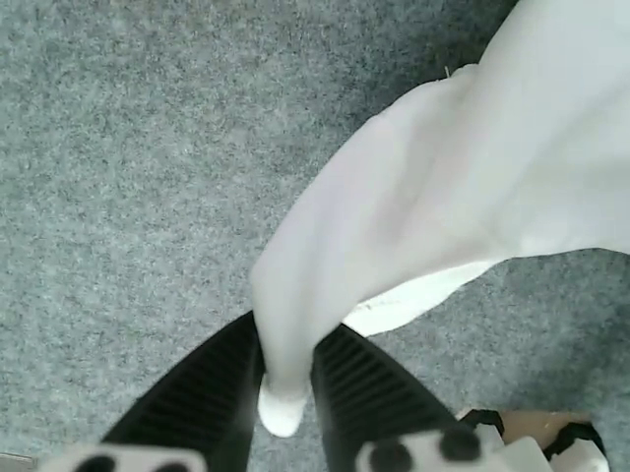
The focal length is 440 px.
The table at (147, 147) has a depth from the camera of 0.205 m.
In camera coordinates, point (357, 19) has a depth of 0.184 m.
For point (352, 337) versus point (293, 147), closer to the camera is point (352, 337).
